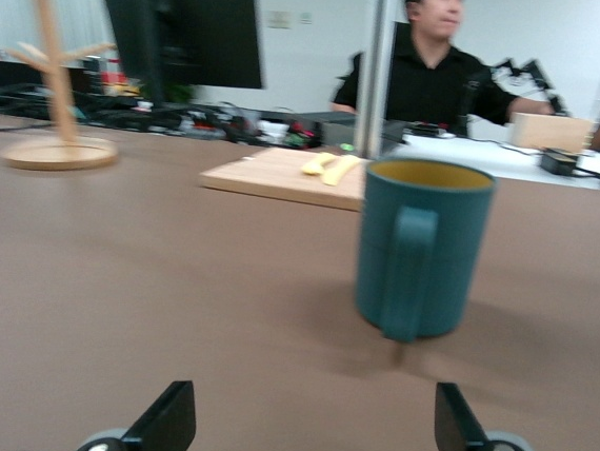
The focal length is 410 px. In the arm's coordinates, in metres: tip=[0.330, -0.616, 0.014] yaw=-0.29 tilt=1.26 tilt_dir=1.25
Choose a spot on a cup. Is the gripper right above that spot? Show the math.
Cup: pixel (425, 252)
Where the gripper would land: (311, 447)
Error right in the picture: about 0.051 m
Error up in the picture: about 0.063 m
Picture right, in the arm's axes = (cos(yaw), sin(yaw)) = (cos(-0.29), sin(-0.29)) = (0.958, -0.286)
Picture up, in the arm's axes = (-sin(yaw), cos(yaw)) = (0.286, 0.958)
Move = error right * picture right + error up * picture up = 0.051 * (0.958, -0.286) + 0.063 * (0.286, 0.958) = (0.067, 0.046) m
Target = tip + move = (0.330, -0.616) + (0.067, 0.046) = (0.397, -0.570) m
Length of the move = sqrt(0.067^2 + 0.046^2) = 0.081 m
Lined up (within 0.02 m)? 0.081 >= 0.02, so no
